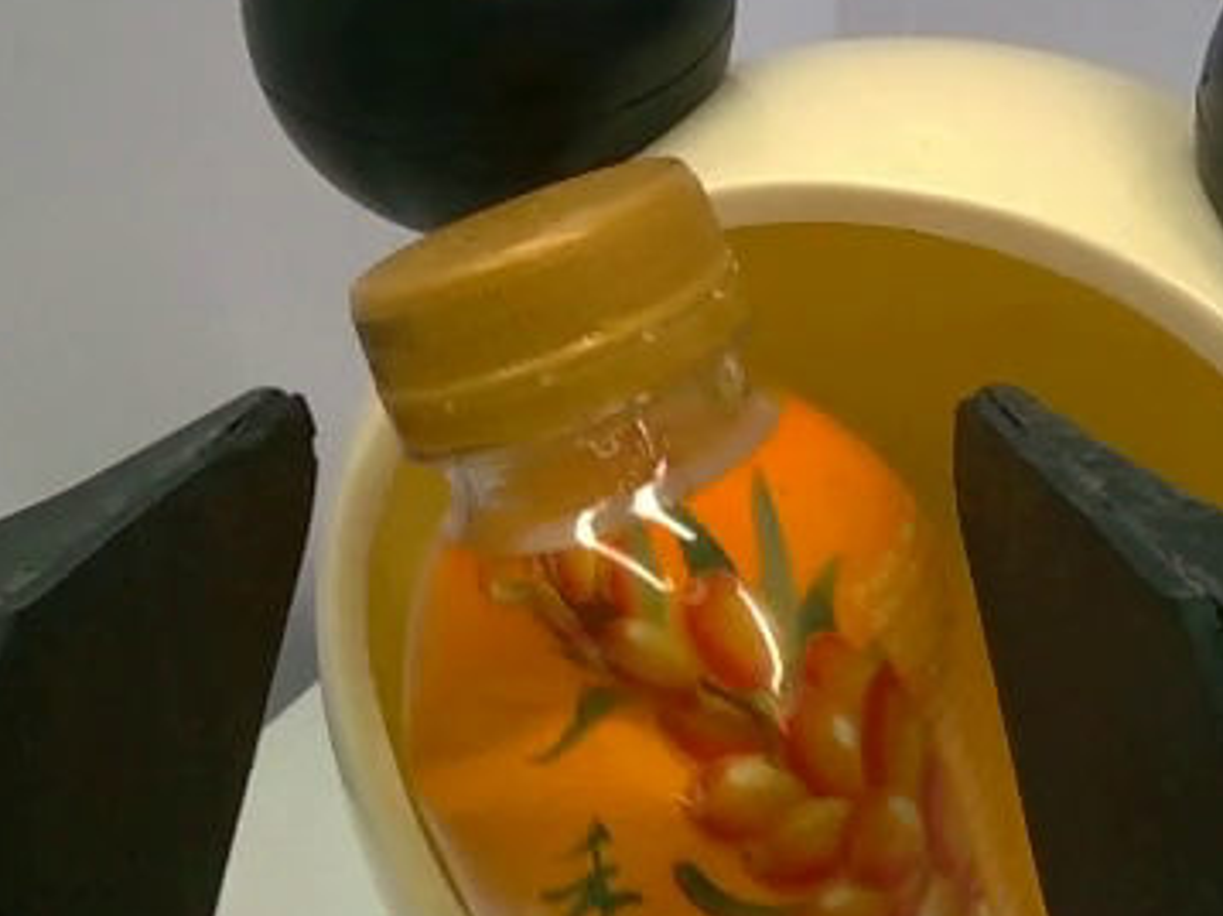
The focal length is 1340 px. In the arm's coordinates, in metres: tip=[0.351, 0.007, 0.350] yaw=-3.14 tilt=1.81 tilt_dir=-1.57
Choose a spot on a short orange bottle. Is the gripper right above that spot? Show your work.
Short orange bottle: at (705, 767)
Spot straight below the gripper: (626, 414)
Error right in the image ≈ 0.008 m
Error up in the image ≈ -0.041 m
Image right, in the arm's axes = (cos(yaw), sin(yaw)) = (cos(-3.14), sin(-3.14)) = (-1.000, -0.002)
Image up, in the arm's axes = (-sin(yaw), cos(yaw)) = (0.002, -1.000)
Move = error right · image right + error up · image up = 0.008 · (-1.000, -0.002) + (-0.041) · (0.002, -1.000) = (-0.008, 0.041) m
New position = tip + move = (0.351, 0.007) + (-0.008, 0.041) = (0.343, 0.048) m
Distance to move = √((-0.008)² + 0.041²) = 0.042 m
Lined up (within 0.02 m)? 0.042 ≥ 0.02, so no
